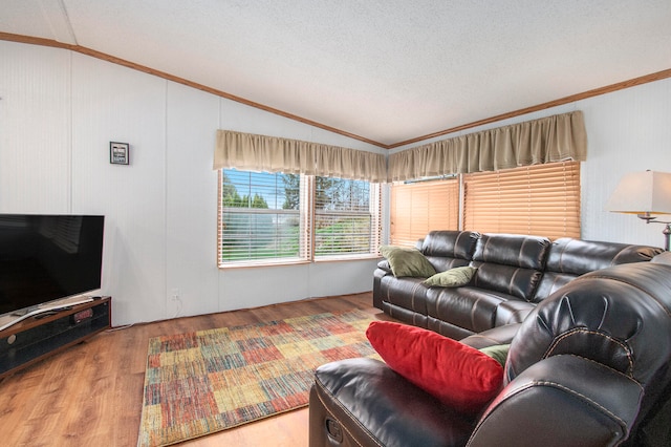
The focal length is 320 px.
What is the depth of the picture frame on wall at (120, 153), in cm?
323.0
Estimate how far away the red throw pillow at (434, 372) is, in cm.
90.7
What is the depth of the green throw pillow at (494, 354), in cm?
107.5
